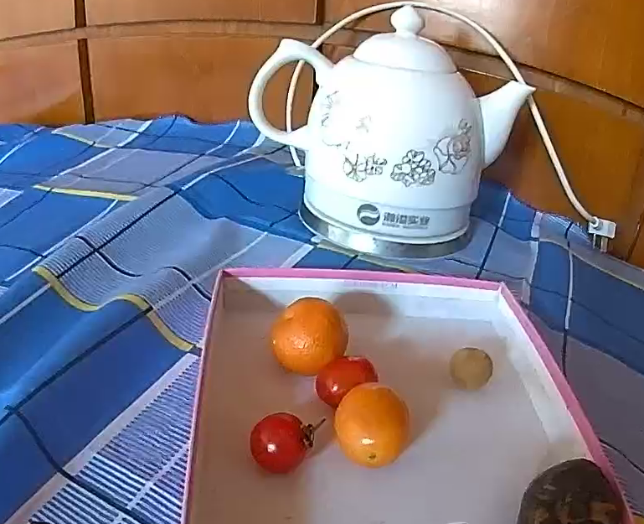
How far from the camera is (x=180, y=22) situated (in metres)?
0.63

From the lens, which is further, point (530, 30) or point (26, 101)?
point (26, 101)

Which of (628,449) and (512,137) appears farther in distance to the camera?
(512,137)

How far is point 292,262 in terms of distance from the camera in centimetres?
39.1

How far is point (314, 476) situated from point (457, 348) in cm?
13.8

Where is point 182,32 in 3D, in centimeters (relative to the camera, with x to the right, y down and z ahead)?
(-17.3, -32.1, 63.6)

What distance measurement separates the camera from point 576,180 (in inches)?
20.67

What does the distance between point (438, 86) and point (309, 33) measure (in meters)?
0.27

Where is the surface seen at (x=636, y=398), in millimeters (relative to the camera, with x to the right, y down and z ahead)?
(220, 78, 300)

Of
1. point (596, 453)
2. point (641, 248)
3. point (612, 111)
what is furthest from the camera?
point (641, 248)

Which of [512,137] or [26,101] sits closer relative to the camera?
[512,137]

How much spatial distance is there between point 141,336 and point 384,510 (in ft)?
0.55

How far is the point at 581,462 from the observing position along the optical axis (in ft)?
0.65

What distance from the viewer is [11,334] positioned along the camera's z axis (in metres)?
0.27

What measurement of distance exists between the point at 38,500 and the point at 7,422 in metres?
0.04

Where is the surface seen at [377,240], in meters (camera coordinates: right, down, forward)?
(0.044, -0.018, 0.415)

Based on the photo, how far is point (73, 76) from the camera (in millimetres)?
729

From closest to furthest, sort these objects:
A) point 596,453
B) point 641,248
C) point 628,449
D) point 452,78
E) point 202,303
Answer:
point 596,453 → point 628,449 → point 202,303 → point 452,78 → point 641,248

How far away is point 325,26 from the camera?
0.57 m

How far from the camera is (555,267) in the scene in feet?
1.42

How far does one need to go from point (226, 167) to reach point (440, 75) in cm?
24.0

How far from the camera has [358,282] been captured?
329 millimetres

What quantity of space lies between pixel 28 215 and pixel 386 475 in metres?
0.42
